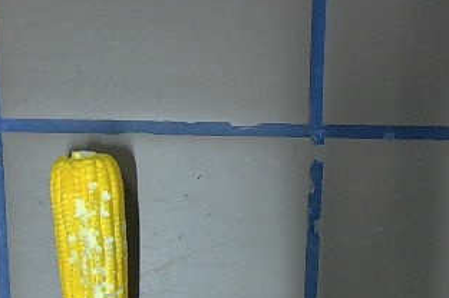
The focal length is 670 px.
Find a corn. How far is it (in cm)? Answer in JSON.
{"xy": [92, 268], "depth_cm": 46.4}
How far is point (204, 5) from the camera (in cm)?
46.9
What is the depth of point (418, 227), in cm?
49.8
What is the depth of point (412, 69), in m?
0.474
